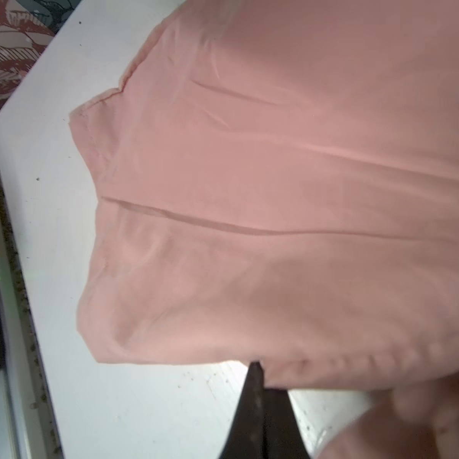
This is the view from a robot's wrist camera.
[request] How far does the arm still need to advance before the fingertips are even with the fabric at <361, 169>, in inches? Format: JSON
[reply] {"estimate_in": 2.8}
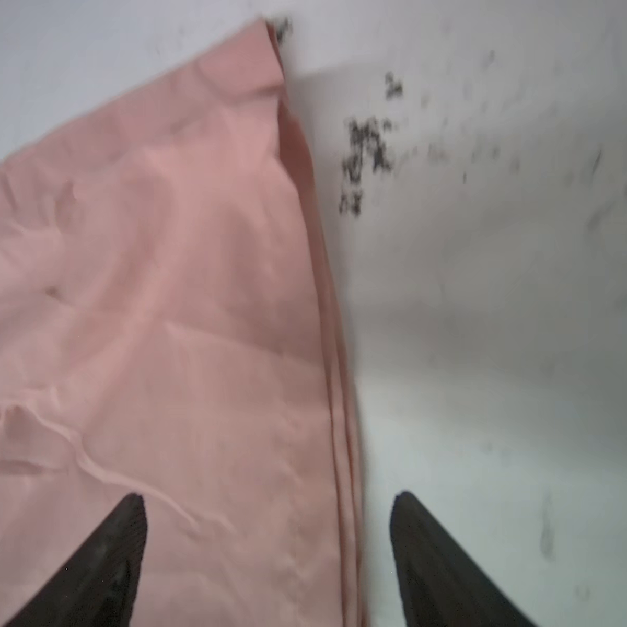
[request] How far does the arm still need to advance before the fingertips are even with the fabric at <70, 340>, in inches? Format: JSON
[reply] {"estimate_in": 3.9}
